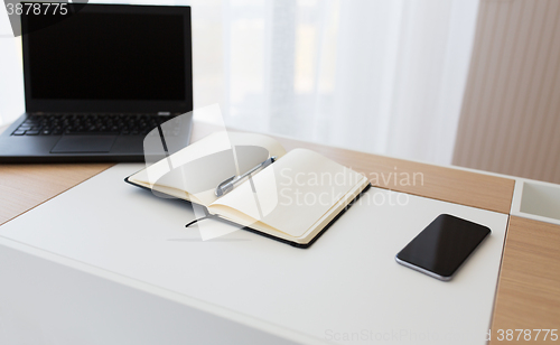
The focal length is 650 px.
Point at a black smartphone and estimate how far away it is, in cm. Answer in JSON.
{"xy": [442, 246], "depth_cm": 65.5}
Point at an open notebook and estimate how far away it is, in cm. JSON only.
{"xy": [264, 193], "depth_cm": 70.5}
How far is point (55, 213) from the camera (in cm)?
69.7
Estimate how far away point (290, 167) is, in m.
0.758
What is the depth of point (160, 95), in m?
0.907
